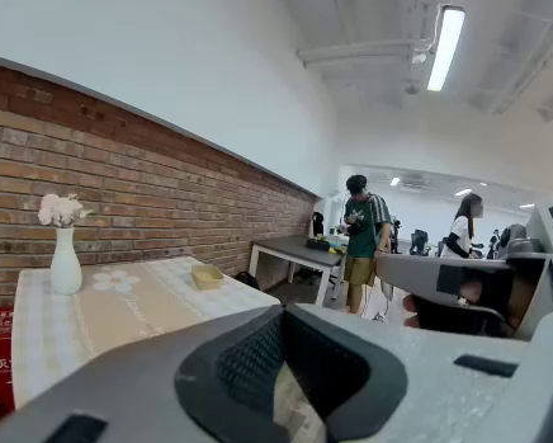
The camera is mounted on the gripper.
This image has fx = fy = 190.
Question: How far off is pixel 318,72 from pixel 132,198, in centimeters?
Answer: 274.5

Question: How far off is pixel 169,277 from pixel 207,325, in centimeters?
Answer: 79.4

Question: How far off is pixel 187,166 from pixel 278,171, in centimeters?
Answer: 92.0

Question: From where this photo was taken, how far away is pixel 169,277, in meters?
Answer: 0.738

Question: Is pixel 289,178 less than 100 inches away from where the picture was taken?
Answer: Yes.

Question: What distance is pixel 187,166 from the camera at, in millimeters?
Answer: 1092

